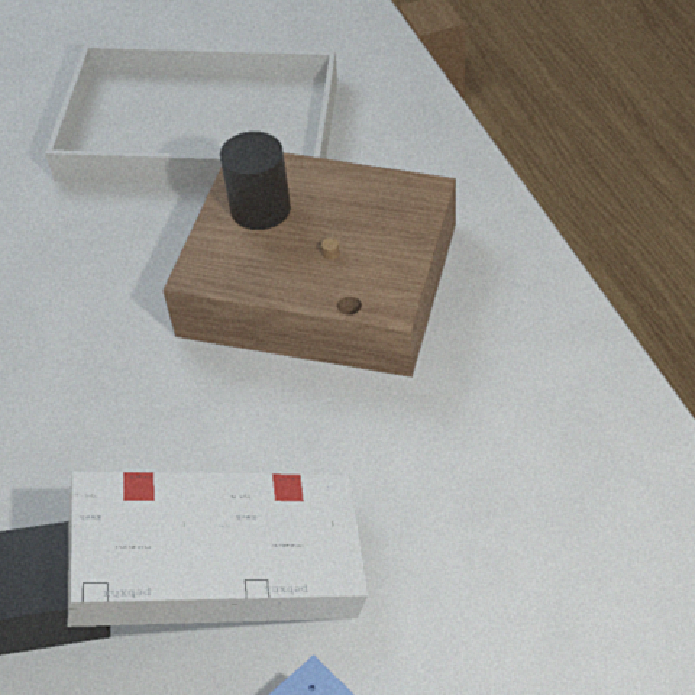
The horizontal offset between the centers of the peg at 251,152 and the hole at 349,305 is 139mm.
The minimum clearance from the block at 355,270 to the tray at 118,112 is 7mm.
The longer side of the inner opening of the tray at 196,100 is 247mm.
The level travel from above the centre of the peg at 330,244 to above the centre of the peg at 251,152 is 84mm.
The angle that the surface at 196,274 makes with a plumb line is 90°.
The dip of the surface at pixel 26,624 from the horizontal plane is 90°.
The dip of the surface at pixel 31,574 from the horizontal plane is 0°.
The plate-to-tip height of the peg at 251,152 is 66mm.
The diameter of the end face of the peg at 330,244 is 14mm.
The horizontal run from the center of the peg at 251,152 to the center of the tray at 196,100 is 193mm.
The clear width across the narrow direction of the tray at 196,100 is 153mm.
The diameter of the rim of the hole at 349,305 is 20mm.
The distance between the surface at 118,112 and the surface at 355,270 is 371mm.
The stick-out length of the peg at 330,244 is 12mm.
